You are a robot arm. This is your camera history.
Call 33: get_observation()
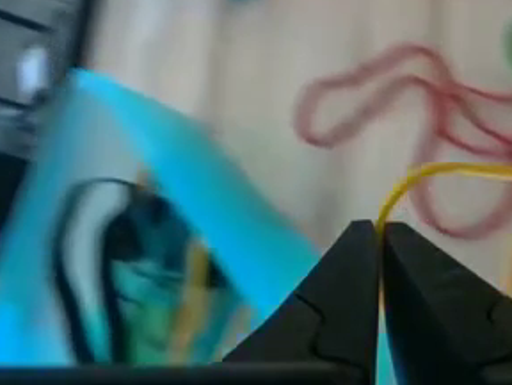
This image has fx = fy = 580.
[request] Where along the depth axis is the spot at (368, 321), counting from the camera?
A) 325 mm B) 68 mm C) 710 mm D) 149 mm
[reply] B) 68 mm
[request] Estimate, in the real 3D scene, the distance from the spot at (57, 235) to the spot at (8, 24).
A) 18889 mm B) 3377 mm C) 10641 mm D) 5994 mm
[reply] B) 3377 mm
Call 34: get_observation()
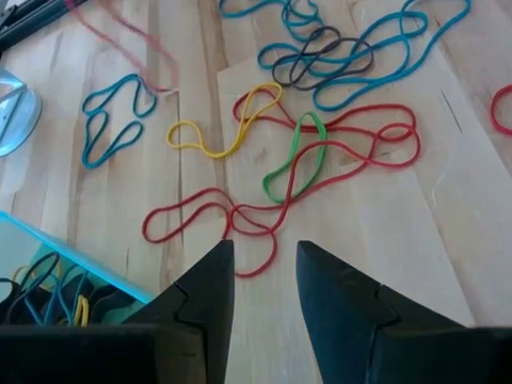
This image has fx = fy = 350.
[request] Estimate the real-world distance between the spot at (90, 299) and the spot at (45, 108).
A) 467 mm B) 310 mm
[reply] B) 310 mm
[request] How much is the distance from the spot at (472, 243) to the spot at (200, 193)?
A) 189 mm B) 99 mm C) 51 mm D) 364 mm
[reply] A) 189 mm
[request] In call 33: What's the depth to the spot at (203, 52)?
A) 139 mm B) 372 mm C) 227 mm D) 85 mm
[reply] B) 372 mm
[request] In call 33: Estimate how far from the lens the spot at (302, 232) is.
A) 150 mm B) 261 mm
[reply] B) 261 mm
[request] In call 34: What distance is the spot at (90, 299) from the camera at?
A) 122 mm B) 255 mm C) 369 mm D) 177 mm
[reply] B) 255 mm
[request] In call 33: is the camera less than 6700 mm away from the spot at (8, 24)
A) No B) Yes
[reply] B) Yes
